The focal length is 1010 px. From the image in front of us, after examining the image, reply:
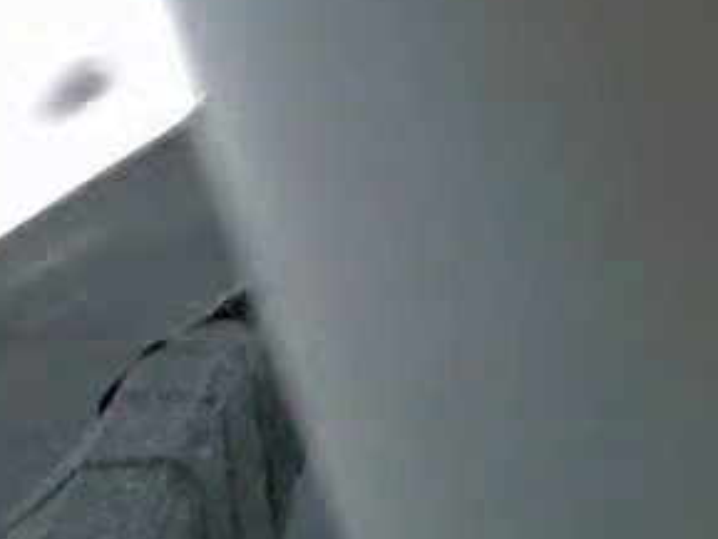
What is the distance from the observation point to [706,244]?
0.138ft

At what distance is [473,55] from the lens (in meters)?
0.04

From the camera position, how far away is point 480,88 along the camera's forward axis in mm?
42

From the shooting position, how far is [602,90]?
0.04m

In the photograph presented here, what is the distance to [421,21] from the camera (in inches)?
1.65

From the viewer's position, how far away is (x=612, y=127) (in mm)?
41
